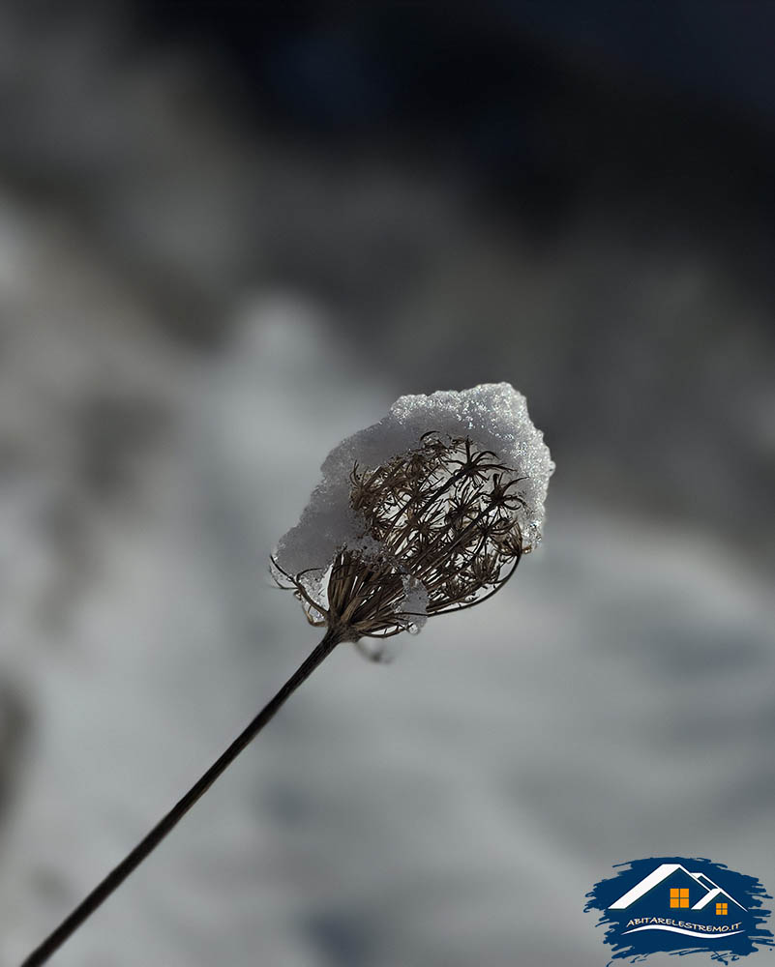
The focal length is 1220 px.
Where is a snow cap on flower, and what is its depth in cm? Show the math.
Pixel: (420, 511)
Edge pixels: (304, 603), (530, 422)
Apparent size = sqrt((530 - 304)**2 + (603 - 422)**2) = 290 px
Actual size ~ 5.0 cm
Distance = focal length * actual size / apparent size = 1220 * 5.0 / 290 = 21.0 cm
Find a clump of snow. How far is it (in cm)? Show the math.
Pixel: (403, 435)
Edge pixels: (274, 555), (527, 414)
Apparent size = sqrt((527 - 274)**2 + (555 - 414)**2) = 290 px
Actual size ~ 5.0 cm
Distance = focal length * actual size / apparent size = 1220 * 5.0 / 290 = 21.0 cm
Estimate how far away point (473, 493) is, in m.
0.211
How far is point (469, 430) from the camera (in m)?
0.211
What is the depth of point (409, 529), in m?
0.208
